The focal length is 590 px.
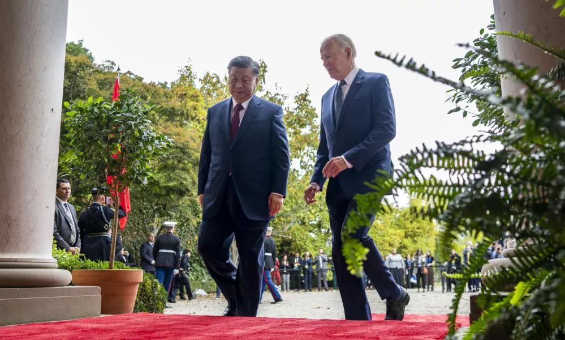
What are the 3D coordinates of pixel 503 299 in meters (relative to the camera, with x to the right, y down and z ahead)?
(0.59, 0.34, 1.56)

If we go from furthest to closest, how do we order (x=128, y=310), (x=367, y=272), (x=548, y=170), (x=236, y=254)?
(x=236, y=254)
(x=128, y=310)
(x=367, y=272)
(x=548, y=170)

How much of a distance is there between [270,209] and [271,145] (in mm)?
586

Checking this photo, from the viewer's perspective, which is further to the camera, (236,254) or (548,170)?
(236,254)

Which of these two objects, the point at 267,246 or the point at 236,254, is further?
the point at 236,254

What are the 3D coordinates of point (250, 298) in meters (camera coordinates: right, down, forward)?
(-0.27, 1.07, 4.87)

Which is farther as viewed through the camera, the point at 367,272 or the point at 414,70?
the point at 367,272

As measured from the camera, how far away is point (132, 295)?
6430mm

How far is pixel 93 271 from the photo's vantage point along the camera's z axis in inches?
248

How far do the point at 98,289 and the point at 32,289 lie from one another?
748 millimetres

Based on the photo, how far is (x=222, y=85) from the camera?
26.4 meters

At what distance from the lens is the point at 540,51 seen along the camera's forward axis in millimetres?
2832

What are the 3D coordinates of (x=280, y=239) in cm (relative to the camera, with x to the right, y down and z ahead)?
(-13, 396, 3319)

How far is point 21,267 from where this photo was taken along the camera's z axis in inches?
187

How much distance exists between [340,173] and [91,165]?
14.0ft

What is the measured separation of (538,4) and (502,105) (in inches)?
83.0

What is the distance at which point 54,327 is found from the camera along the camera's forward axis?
389 cm

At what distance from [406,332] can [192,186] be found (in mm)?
17803

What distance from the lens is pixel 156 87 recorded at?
2402 centimetres

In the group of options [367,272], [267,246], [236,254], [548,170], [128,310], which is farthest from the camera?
[236,254]

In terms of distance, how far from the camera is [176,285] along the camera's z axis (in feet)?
64.8

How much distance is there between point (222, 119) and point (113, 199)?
9.20 ft

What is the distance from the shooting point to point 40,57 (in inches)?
201
